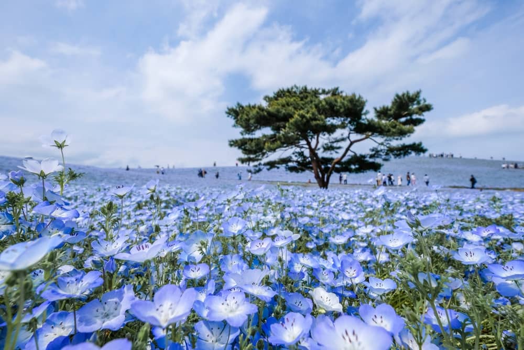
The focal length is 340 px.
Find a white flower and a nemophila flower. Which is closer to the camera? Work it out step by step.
White flower: pixel (42, 167), depth ≈ 23.6 cm
Nemophila flower: pixel (165, 306), depth ≈ 14.0 cm
Compare the depths: 14.0 < 23.6
Answer: nemophila flower
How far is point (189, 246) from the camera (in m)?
0.242
